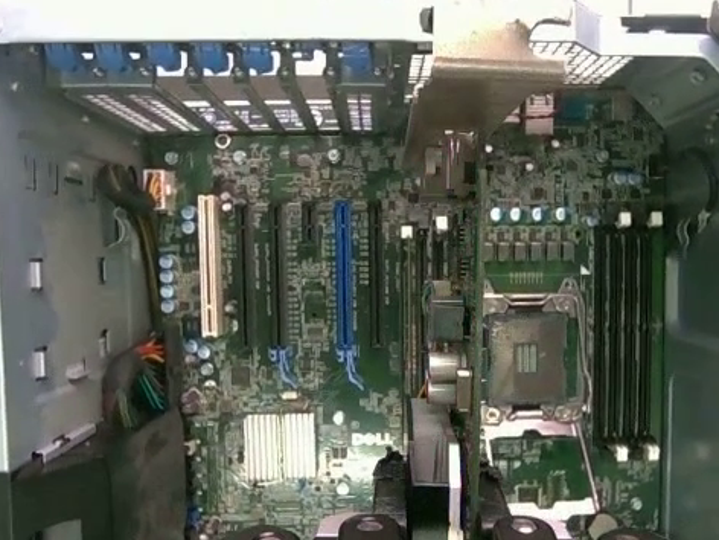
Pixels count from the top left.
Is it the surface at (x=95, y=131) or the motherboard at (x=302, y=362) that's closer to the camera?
That's the surface at (x=95, y=131).
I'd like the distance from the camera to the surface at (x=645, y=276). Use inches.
About 14.6 in from the camera.
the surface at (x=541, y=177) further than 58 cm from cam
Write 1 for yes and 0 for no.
0
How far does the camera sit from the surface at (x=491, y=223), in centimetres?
About 37.5 cm.
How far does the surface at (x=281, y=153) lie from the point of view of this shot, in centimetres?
The surface at (x=281, y=153) sits about 38.1 cm away.
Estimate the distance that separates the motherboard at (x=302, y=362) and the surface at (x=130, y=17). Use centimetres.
Around 21.9 cm.
